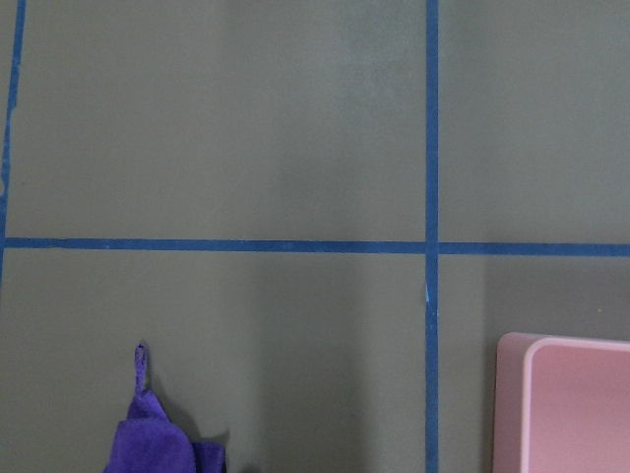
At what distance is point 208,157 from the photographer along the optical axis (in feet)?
1.350

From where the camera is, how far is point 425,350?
372 mm

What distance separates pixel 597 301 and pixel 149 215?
38.4 cm

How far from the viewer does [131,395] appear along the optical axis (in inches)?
15.97

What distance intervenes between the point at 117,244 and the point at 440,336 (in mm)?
297

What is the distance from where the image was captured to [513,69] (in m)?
0.379

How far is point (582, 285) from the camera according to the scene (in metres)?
0.359

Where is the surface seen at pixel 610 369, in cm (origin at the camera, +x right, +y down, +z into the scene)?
(22.6, 10.3, 34.8)

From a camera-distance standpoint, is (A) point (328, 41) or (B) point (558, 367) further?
(A) point (328, 41)

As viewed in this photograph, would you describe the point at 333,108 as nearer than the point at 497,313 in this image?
No

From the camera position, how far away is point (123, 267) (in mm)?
415

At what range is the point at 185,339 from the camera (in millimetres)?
402

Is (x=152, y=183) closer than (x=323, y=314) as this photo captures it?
No

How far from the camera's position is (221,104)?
0.413 meters

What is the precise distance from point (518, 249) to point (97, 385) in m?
0.384

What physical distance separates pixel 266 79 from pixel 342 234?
6.13 inches

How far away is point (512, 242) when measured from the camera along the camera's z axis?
36.9 centimetres

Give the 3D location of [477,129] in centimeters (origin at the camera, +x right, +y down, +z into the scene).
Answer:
(13.5, -8.8, 38.0)

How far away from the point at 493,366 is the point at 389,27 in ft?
0.980

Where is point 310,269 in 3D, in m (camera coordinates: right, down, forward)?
(-0.005, 0.030, 0.391)

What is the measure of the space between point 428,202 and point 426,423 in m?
0.180
